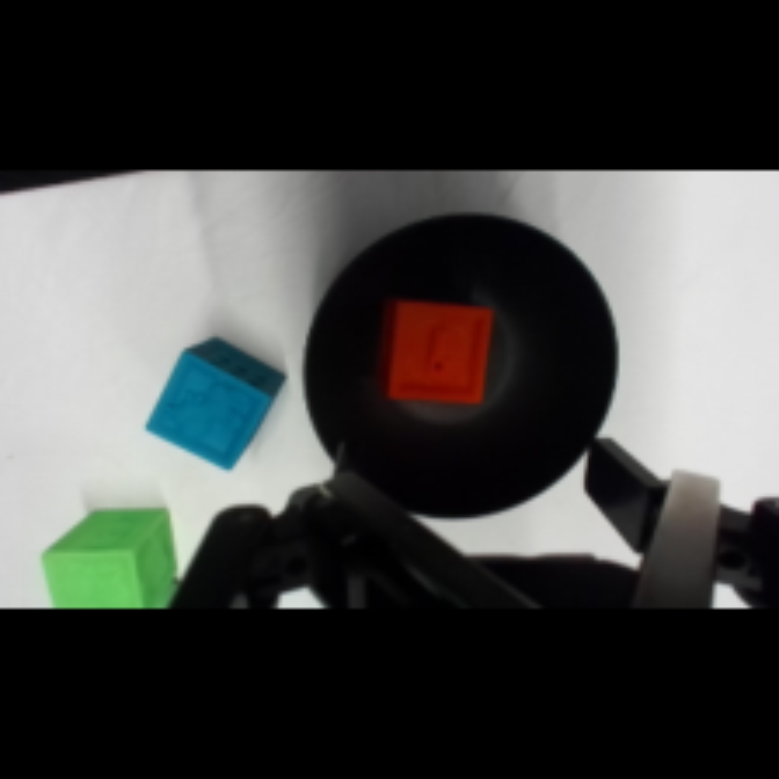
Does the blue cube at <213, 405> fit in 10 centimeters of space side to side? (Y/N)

Y

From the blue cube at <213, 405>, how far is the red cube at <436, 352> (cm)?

13.2 centimeters

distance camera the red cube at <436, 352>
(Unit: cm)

23.1 centimeters

